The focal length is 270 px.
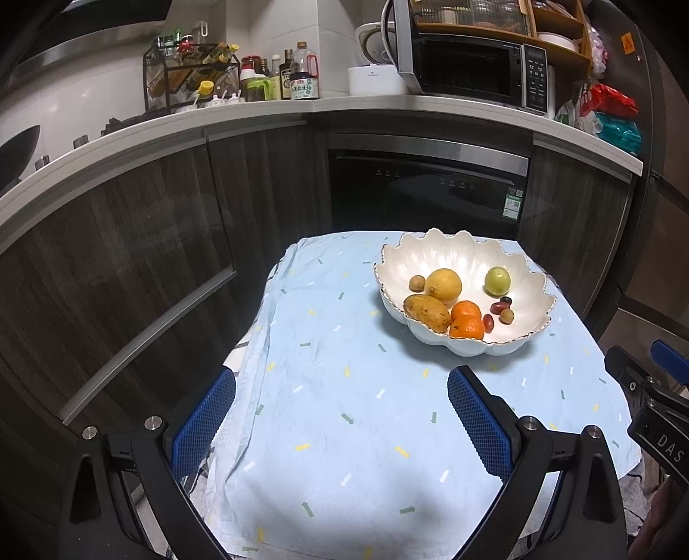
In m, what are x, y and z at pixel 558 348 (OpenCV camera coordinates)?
(0.331, 0.084, 0.295)

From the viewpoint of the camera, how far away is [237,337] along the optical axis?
2.318 feet

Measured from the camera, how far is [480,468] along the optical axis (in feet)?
0.636

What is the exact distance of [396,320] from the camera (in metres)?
0.340

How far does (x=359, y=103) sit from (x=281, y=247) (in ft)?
1.570

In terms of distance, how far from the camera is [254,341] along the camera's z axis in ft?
1.144

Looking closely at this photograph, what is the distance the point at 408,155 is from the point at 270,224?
1.404 ft

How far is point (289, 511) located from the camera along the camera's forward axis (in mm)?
176

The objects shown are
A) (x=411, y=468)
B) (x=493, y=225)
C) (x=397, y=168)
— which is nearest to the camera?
(x=411, y=468)

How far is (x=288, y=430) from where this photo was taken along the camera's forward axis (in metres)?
0.247

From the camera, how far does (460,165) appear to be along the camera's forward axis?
0.577m

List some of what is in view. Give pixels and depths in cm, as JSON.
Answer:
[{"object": "tablecloth", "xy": [345, 388], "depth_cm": 29.0}]

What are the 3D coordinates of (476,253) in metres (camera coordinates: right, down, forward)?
(0.254, -0.074, 0.444)

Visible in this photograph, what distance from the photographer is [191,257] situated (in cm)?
51.1

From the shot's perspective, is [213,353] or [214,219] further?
[213,353]

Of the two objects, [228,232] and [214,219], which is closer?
[214,219]

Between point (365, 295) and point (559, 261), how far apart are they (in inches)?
23.29

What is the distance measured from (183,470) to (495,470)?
0.098 meters
